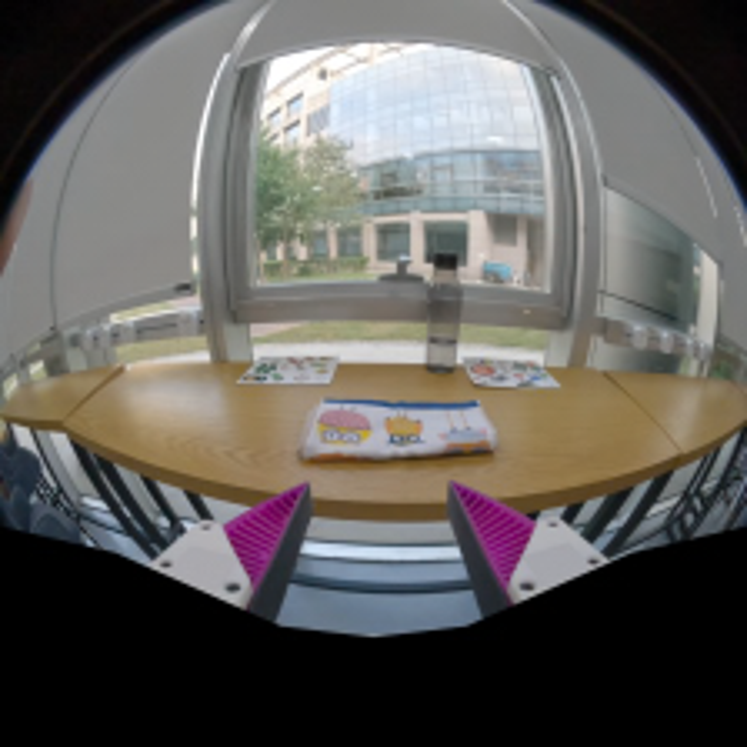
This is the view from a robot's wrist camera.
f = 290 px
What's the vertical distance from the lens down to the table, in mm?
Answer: 260
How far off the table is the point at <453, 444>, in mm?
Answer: 19
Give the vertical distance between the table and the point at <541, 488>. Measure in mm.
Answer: 0
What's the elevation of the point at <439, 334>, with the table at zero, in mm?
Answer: 87
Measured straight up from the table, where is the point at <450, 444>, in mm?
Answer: 18
